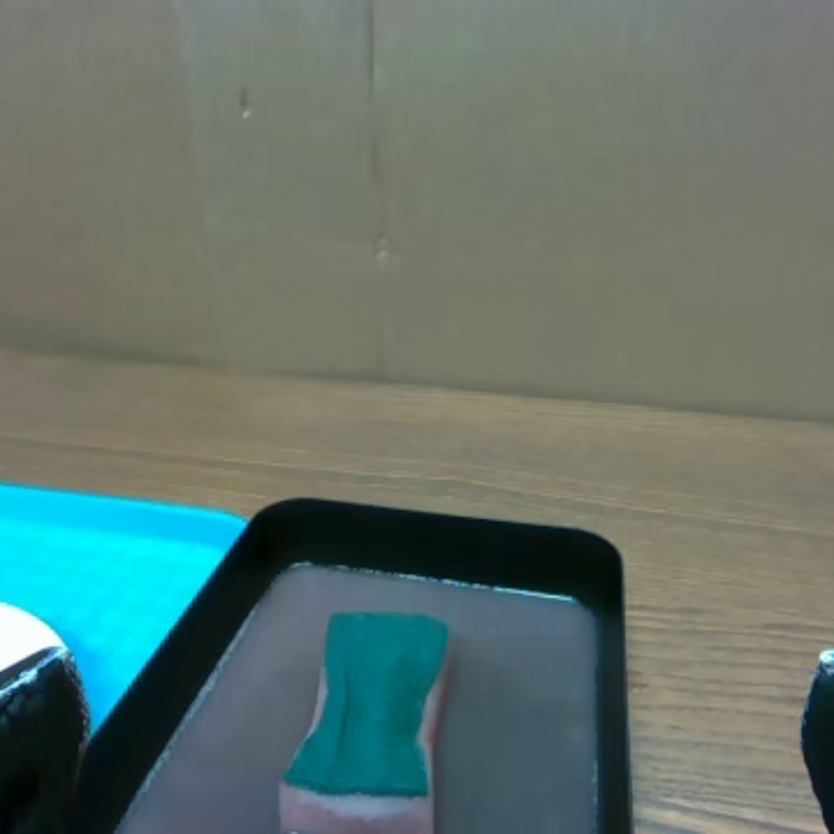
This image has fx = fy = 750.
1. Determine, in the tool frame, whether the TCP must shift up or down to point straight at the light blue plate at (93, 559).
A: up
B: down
B: down
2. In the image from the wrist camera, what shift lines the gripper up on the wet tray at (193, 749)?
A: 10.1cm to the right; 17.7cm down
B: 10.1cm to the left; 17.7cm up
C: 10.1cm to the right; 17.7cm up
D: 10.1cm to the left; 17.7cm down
D: 10.1cm to the left; 17.7cm down
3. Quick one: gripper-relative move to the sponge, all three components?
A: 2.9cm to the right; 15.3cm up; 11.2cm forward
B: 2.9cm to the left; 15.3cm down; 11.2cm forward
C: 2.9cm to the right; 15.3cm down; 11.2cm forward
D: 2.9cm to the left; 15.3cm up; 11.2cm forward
B: 2.9cm to the left; 15.3cm down; 11.2cm forward
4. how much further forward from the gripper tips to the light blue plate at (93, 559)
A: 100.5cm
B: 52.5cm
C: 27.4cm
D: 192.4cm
C: 27.4cm
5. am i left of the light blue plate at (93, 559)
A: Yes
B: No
B: No
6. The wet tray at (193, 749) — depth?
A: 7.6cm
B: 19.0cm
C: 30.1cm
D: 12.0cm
C: 30.1cm
